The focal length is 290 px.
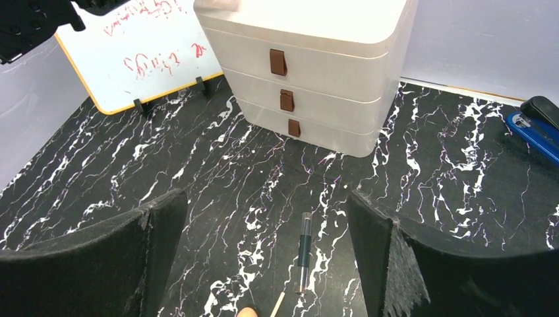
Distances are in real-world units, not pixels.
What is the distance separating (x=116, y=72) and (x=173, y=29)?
0.159 meters

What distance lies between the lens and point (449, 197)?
0.451 m

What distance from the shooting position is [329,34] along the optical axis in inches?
12.42

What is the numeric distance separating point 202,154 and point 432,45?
47.9 cm

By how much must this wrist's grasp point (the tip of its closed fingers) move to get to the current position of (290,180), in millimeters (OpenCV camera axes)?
(26, 17, 368)

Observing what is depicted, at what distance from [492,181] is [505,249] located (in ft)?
0.348

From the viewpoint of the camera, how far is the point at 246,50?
1.307ft

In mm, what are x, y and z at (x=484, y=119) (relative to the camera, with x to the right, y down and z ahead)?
(363, -74, 502)

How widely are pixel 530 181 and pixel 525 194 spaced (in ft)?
0.084

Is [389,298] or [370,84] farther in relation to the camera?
[370,84]

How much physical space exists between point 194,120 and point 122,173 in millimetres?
187

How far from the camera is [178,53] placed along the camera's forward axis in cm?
62.2

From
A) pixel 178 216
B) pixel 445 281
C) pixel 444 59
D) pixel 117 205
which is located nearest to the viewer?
pixel 445 281

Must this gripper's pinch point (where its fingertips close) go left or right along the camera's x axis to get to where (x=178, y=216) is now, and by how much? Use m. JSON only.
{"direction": "left", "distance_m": 0.041}

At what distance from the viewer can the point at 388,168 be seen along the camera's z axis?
1.619 feet

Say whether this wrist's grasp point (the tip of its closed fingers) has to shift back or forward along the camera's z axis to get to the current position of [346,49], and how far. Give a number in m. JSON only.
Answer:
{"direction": "forward", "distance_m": 0.171}

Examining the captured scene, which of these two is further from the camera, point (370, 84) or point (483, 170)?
point (483, 170)

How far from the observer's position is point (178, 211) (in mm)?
136

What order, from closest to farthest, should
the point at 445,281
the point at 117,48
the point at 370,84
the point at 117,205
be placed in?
the point at 445,281 → the point at 370,84 → the point at 117,205 → the point at 117,48

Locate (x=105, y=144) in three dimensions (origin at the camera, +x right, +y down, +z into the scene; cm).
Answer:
(-39.8, -3.9, 64.5)

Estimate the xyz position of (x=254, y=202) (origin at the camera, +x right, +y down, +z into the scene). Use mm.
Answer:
(-45, 73, 510)

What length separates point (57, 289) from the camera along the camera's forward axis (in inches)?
2.45

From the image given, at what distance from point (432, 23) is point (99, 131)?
0.730m

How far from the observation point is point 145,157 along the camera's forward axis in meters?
0.604

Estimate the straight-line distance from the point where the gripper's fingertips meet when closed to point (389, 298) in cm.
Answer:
7.6

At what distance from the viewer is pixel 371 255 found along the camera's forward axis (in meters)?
0.112
